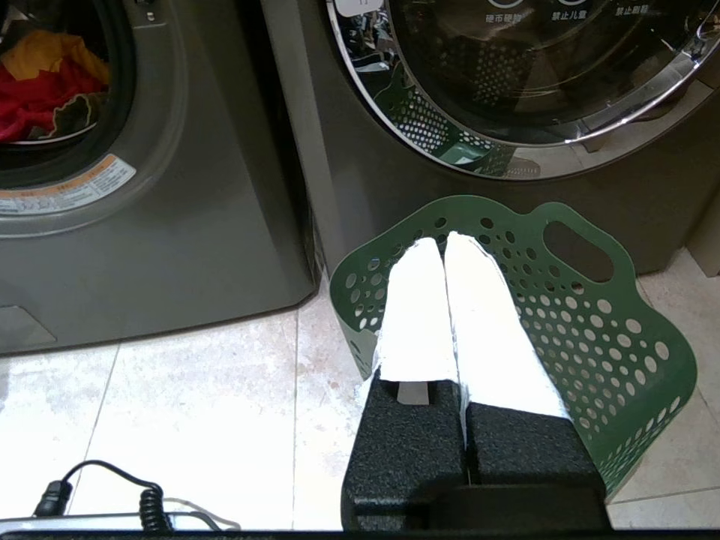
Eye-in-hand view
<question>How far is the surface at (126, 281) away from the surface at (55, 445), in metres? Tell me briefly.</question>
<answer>Straight-line distance, the surface at (126, 281) to the surface at (55, 445): 0.279 m.</answer>
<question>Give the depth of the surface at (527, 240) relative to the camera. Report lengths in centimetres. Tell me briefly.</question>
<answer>Relative to the camera, the surface at (527, 240) sits at a depth of 59.2 cm.</answer>
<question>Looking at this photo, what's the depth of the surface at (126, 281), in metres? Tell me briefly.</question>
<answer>From where the picture was taken, the surface at (126, 281) is about 0.792 m away.</answer>
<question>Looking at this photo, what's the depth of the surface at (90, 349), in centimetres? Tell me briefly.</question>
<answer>The surface at (90, 349) appears at a camera distance of 91.1 cm.</answer>
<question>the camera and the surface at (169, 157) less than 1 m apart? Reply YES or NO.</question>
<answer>YES</answer>
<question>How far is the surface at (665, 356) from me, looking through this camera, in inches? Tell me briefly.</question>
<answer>The z-distance from the camera to the surface at (665, 356) is 19.7 in.</answer>
